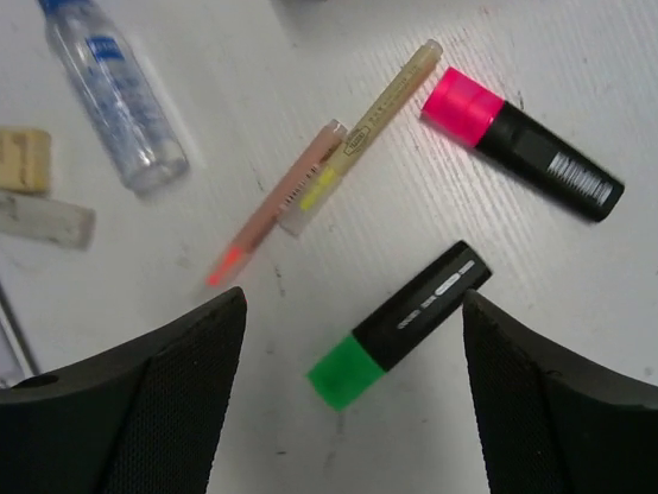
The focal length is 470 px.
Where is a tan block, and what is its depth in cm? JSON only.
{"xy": [21, 159], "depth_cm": 23.7}
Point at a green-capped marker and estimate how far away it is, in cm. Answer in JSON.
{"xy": [402, 340], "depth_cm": 22.9}
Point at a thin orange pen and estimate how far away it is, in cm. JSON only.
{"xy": [277, 203], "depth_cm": 23.6}
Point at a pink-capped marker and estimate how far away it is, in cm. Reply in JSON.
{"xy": [520, 144], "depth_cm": 22.2}
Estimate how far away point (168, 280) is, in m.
0.25
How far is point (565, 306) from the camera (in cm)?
23.8
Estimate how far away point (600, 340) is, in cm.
23.7
